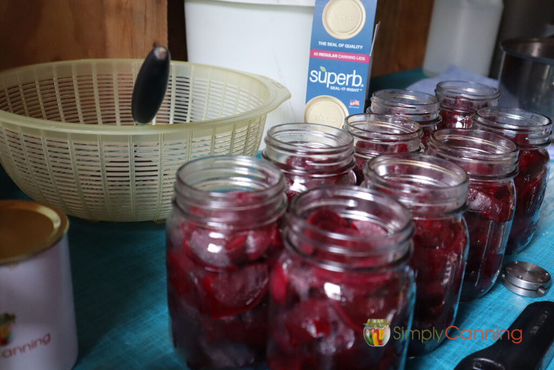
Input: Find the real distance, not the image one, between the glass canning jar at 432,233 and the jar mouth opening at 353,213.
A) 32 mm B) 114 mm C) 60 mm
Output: C
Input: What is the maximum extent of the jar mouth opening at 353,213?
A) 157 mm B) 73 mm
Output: B
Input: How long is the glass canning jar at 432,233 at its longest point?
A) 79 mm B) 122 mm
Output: B
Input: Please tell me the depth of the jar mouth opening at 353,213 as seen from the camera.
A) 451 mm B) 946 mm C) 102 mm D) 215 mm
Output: A
